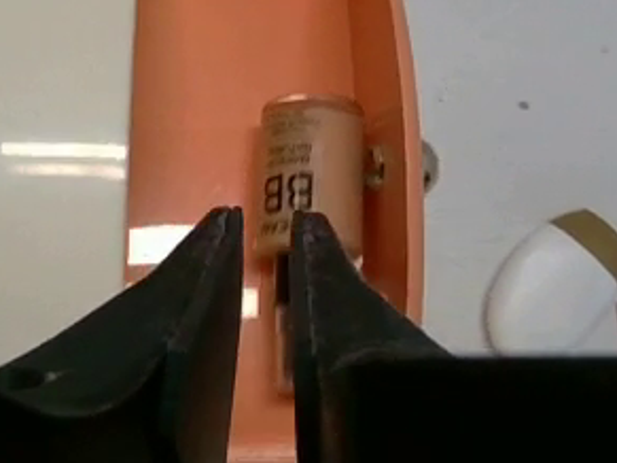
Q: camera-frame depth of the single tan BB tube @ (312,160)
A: I'd say 273mm.
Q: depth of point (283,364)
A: I'd say 273mm.
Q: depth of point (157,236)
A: I'd say 279mm.
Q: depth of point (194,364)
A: I'd say 89mm.
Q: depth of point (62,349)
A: I'd say 86mm.
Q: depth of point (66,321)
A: I'd say 217mm.
